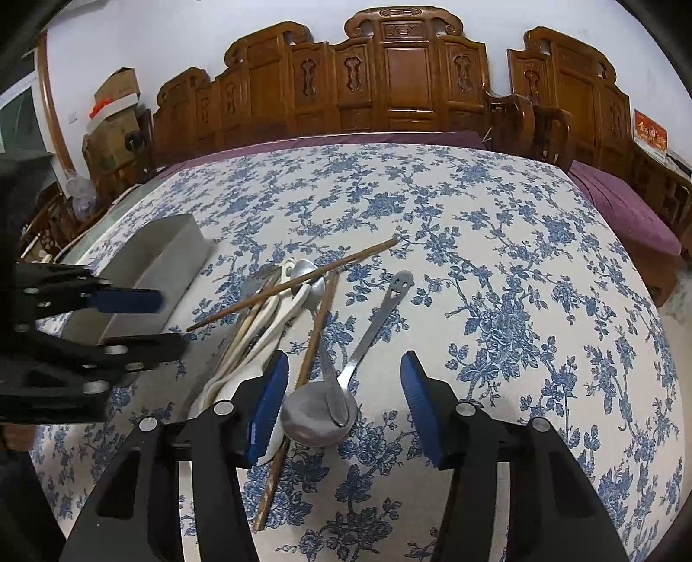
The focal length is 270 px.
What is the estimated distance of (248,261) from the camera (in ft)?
0.90

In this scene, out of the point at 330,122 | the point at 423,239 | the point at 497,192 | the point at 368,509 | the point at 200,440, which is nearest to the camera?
the point at 200,440

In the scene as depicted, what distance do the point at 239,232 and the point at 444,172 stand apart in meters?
0.32

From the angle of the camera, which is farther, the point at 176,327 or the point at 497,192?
the point at 497,192

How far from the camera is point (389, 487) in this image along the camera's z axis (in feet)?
0.39

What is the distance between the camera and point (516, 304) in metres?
0.19

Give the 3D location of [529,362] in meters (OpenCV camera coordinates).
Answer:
(0.133, 0.050, 0.153)

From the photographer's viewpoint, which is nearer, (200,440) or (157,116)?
(200,440)

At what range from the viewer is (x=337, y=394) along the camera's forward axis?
0.16m

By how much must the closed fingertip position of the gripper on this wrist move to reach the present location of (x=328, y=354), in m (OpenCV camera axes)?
(-0.013, 0.008, 0.054)

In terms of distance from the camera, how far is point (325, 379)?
0.556 ft

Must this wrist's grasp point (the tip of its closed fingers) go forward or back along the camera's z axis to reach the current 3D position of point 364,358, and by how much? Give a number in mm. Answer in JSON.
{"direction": "forward", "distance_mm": 50}

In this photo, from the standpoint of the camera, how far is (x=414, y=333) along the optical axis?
18.7 cm

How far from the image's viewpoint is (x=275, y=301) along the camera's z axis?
221 millimetres

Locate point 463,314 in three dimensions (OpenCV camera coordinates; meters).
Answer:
(0.092, 0.018, 0.192)

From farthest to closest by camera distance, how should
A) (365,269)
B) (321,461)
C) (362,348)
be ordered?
1. (365,269)
2. (362,348)
3. (321,461)

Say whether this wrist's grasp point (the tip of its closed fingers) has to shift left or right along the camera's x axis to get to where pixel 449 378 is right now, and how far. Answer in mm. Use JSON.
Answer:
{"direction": "right", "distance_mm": 67}

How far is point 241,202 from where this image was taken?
390 millimetres

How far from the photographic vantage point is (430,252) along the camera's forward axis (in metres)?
0.25

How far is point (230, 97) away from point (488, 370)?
1.65 meters

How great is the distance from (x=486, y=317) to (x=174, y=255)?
11.70 inches

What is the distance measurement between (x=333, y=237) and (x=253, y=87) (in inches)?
53.10

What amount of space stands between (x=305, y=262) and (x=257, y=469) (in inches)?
7.07

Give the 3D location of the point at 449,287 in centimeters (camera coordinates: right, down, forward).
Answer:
(8.8, -0.4, 21.2)

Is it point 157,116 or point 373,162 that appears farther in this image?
point 157,116

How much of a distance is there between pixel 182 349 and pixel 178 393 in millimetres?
71

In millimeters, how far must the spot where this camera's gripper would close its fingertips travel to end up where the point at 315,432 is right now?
52
